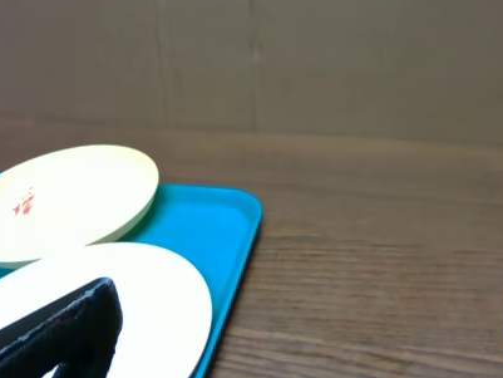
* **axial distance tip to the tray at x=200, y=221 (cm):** 28.1
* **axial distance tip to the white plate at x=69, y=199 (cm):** 31.1
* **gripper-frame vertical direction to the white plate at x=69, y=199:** down
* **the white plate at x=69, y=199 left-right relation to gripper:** left
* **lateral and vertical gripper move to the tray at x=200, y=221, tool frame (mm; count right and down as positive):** [-118, 170]
